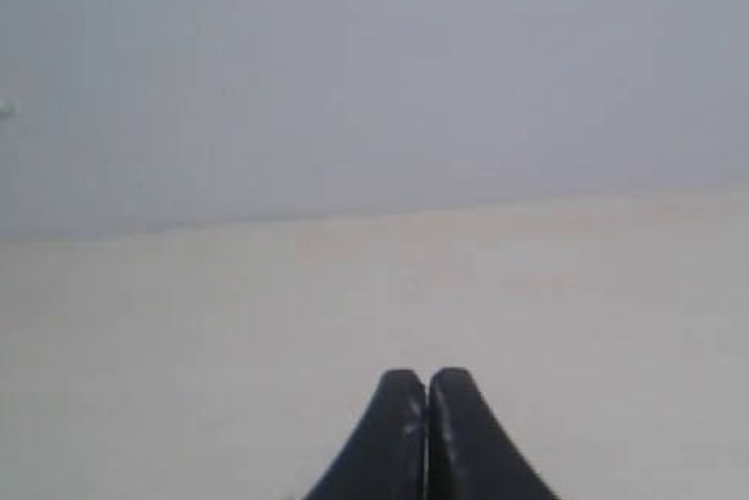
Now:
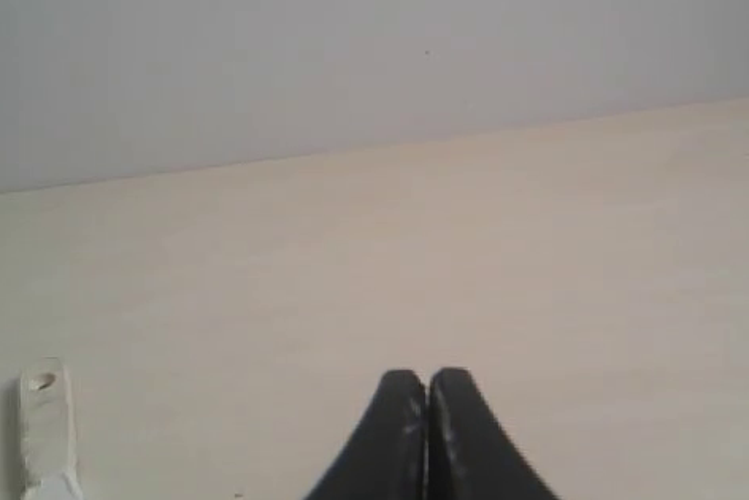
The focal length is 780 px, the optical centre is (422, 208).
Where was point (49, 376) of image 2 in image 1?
out of view
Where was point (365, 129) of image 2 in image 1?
[635, 186]
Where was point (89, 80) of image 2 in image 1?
[352, 137]
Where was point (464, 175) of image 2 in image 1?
out of view
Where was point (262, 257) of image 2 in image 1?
[529, 368]
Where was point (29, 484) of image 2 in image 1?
out of view
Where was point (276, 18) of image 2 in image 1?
[547, 77]
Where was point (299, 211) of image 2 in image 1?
[564, 302]
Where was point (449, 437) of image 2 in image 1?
on the gripper
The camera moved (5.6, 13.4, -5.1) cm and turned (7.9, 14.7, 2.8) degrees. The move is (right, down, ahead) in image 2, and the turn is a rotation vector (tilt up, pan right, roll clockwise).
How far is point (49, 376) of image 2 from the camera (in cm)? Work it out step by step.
Same point in image 1: out of view, so can't triangulate
Depth ≈ 42.9 cm
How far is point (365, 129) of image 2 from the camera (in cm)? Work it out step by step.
Same point in image 1: (635, 186)
Lens distortion: small
Corrected for the turn = (635, 186) rotated by (-7.9, -14.7, -2.8) degrees = (431, 288)
Disparity in y = 288 − 129 = 159 px
Pixels from centre = 288 − 208 = 80 px
Depth = (focal length × move down − pixels from centre × move ahead) / disparity = (780 × 13.4 − 80 × (-5.1)) / 159 = (10452 − (-408)) / 159 = 10860 / 159 = 68.3 cm
